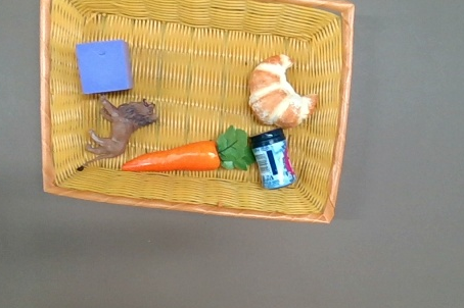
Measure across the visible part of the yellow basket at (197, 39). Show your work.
Physical size ~ 39.3 cm
Edge pixels: (40, 83), (347, 113)
Size in pixels = sqrt((347 - 40)**2 + (113 - 83)**2) = 308 px
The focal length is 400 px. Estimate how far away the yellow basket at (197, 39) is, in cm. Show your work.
Depth = focal length * physical size / size in pixels = 400 * 39.3 / 308 = 51.0 cm
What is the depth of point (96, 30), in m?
0.55
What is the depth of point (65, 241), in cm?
59.8
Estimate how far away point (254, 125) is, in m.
0.57
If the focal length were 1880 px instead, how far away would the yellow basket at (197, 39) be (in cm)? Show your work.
Depth = focal length * physical size / size in pixels = 1880 * 39.3 / 308 = 239.9 cm
